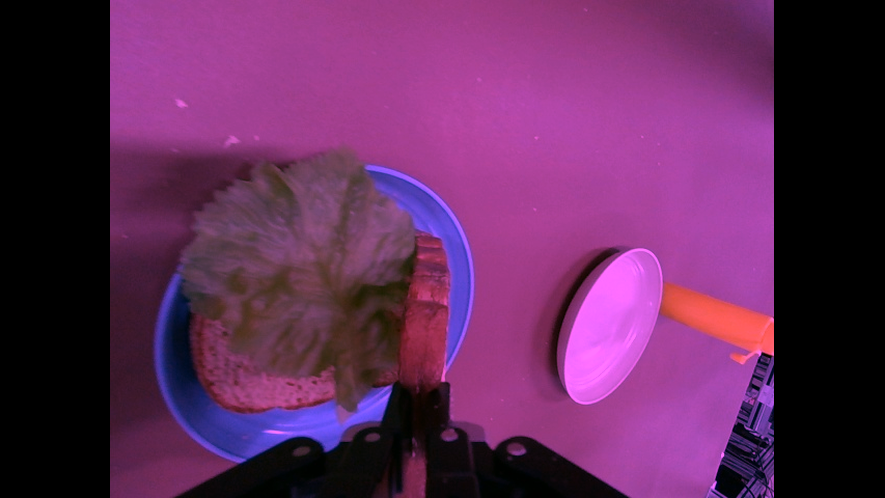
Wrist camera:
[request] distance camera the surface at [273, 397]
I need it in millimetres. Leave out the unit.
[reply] 241
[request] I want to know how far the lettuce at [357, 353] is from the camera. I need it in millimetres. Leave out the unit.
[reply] 246
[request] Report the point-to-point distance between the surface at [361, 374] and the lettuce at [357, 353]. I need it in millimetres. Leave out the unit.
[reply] 17
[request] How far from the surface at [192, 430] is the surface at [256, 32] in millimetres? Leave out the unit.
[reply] 212
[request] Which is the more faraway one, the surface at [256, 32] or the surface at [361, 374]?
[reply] surface at [361, 374]
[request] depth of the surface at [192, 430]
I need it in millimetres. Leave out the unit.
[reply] 215
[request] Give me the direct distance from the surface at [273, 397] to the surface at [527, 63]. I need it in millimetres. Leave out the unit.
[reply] 300
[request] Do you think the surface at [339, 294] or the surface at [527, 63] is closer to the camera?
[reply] surface at [339, 294]
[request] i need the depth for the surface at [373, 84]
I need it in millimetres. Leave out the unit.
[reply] 247
